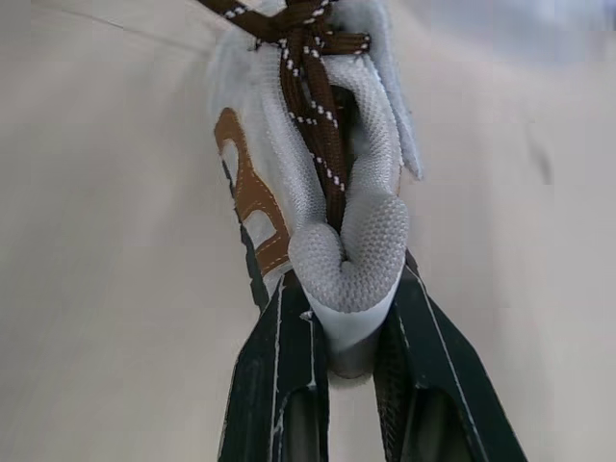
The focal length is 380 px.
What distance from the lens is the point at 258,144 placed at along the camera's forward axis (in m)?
0.10

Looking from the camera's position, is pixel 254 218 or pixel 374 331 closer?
pixel 374 331

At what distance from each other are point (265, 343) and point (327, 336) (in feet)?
0.04

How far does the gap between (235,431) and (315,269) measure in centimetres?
2.9

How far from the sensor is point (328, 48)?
0.286 ft

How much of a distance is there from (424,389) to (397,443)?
1.5cm

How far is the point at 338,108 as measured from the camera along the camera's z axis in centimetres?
9.3

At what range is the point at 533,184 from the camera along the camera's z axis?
0.611 feet

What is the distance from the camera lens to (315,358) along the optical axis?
0.200 ft

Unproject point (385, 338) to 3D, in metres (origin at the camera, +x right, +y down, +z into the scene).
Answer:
(0.015, 0.020, 0.069)

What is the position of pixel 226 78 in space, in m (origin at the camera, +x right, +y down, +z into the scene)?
(-0.026, -0.049, 0.116)

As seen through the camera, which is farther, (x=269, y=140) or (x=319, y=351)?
(x=269, y=140)

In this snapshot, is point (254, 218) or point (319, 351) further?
point (254, 218)

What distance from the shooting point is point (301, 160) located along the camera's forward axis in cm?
8.9

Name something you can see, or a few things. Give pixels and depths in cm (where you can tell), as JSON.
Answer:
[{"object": "table", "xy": [107, 242]}, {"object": "white-and-brown sneaker", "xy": [371, 164], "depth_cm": 8.6}]

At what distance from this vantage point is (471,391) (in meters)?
0.06

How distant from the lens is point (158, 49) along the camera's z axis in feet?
0.63
